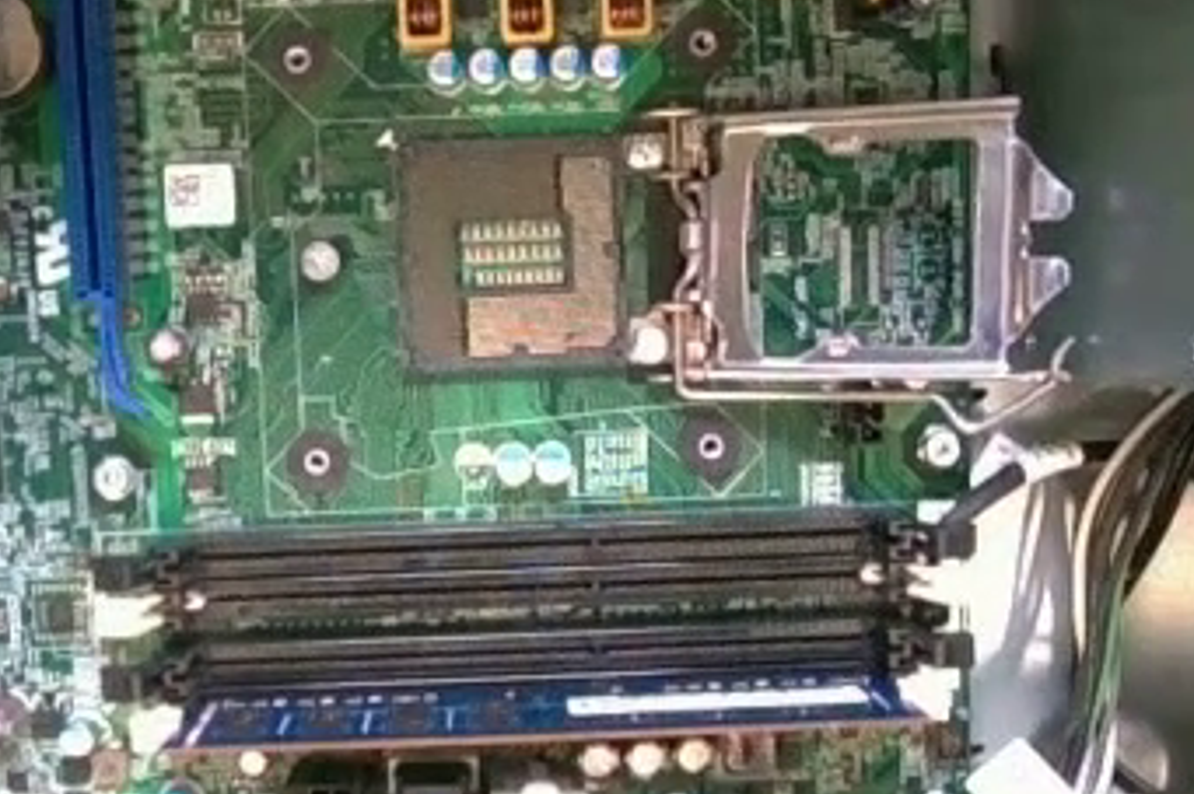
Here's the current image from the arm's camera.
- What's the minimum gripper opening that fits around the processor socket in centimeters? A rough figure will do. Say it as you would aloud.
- four centimetres
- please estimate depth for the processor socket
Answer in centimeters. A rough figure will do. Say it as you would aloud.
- twenty-six centimetres
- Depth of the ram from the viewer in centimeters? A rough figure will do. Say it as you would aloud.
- twenty-five centimetres
